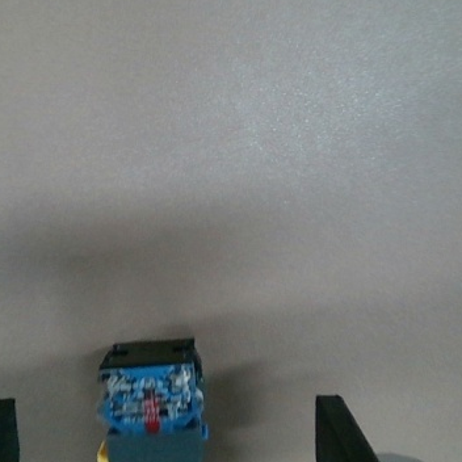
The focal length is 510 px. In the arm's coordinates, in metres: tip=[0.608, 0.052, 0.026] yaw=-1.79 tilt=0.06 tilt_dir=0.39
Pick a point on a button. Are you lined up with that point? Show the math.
Button: pixel (154, 429)
Where the gripper would land: (168, 396)
Offset right in the image ≈ -0.005 m
Offset up in the image ≈ -0.011 m
Image right, in the arm's axes = (cos(yaw), sin(yaw)) = (cos(-1.79), sin(-1.79)) = (-0.217, -0.976)
Image up, in the arm's axes = (-sin(yaw), cos(yaw)) = (0.976, -0.217)
Move = offset right × image right + offset up × image up = -0.005 × (-0.217, -0.976) + (-0.011) × (0.976, -0.217) = (-0.010, 0.007) m
Goal = tip + move = (0.608, 0.052) + (-0.010, 0.007) = (0.598, 0.059) m
Distance to move = √((-0.010)² + 0.007²) = 0.012 m
Lined up (within 0.02 m)? 0.012 < 0.02, so yes
